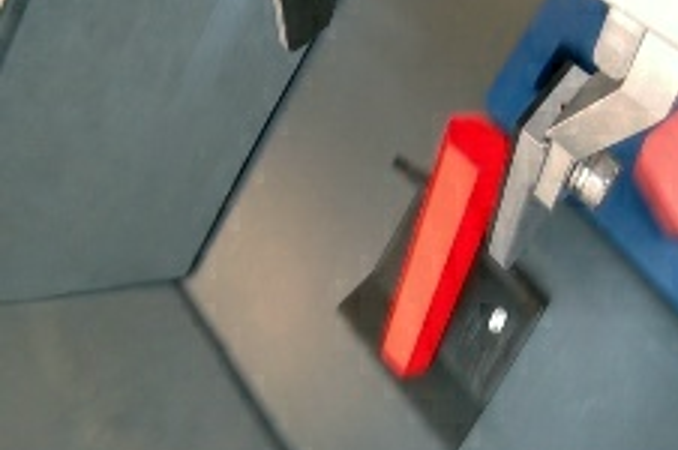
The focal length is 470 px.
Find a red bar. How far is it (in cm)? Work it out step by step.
Pixel: (463, 193)
Edge pixels: (413, 237), (473, 257)
Size in the image = √((473 - 413)² + (257 - 237)²) = 63 px
Actual size ≈ 3.8 cm
Distance from the camera = focal length × actual size / size in the image = 470 × 3.8 / 63 = 28.3 cm
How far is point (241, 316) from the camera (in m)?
0.449
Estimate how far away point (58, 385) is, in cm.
41.4
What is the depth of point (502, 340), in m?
0.347
